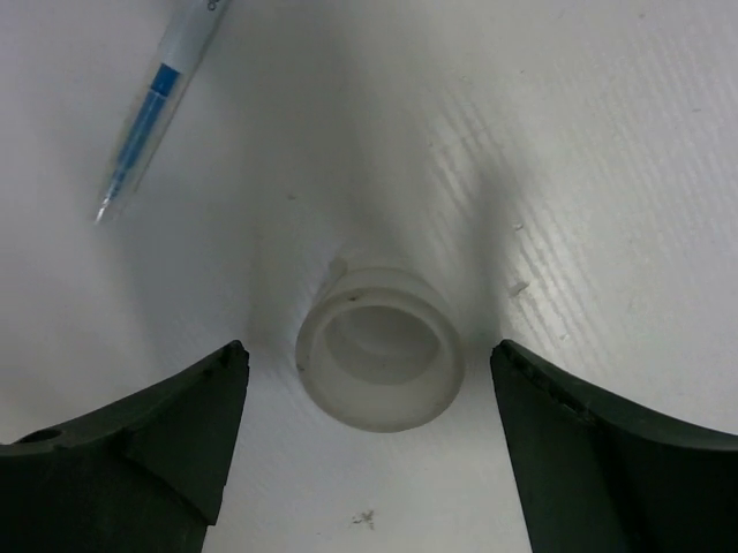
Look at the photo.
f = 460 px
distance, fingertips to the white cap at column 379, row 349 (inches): 0.2
